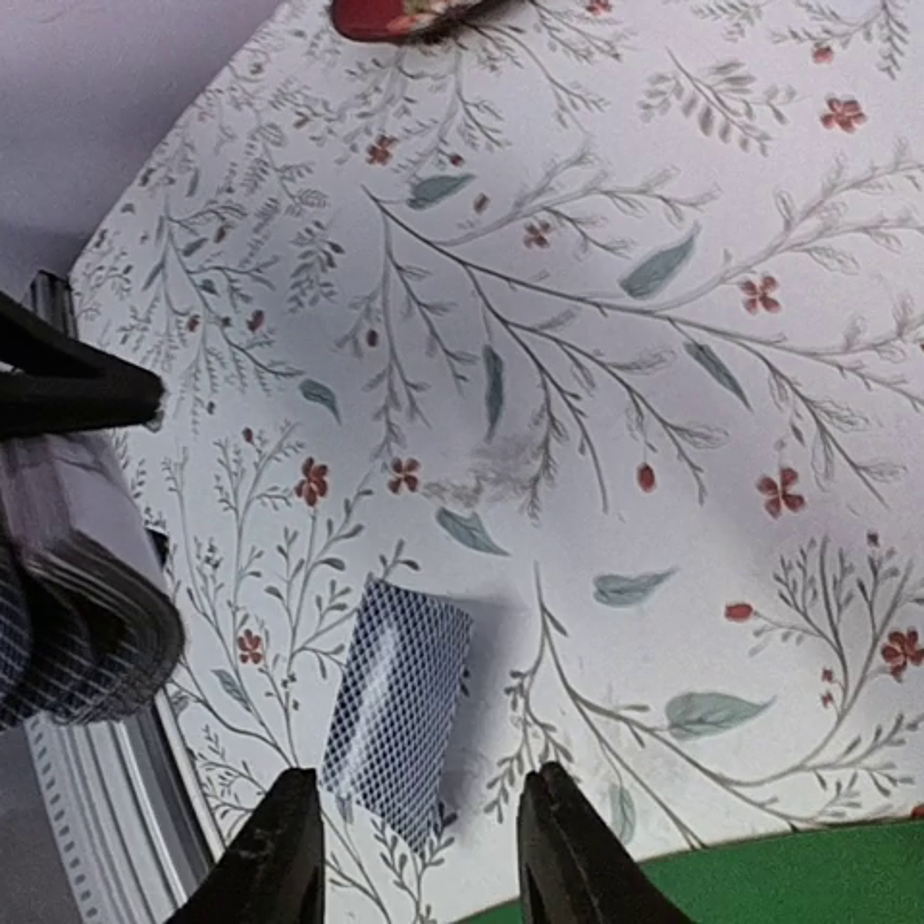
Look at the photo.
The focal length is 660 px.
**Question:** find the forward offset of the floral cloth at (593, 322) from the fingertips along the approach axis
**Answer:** 150 millimeters

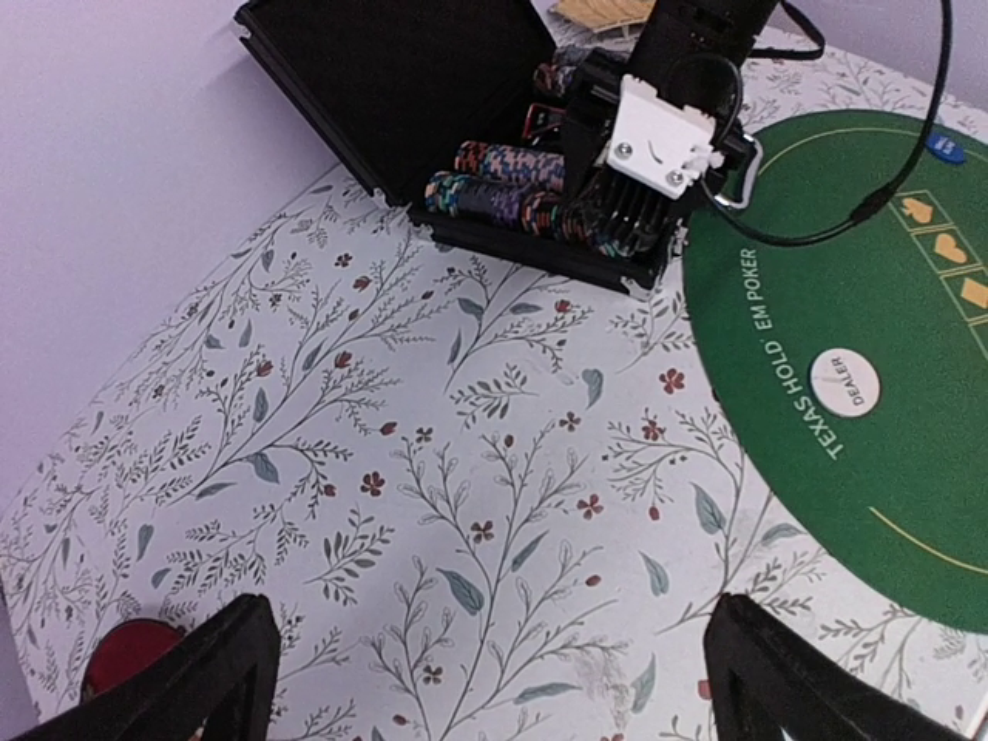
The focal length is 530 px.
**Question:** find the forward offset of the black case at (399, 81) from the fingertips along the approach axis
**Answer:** 391 millimeters

